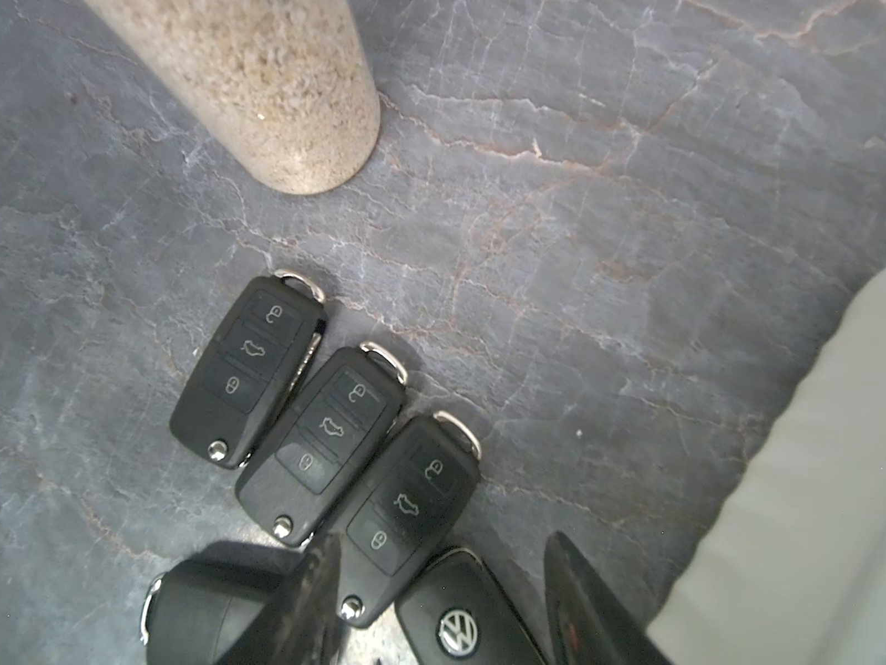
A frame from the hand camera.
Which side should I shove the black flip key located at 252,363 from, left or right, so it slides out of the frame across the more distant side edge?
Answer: Left
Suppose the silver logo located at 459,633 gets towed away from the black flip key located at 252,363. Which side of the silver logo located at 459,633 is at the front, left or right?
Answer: Right
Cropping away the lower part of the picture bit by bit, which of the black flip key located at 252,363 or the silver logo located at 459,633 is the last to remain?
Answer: The black flip key
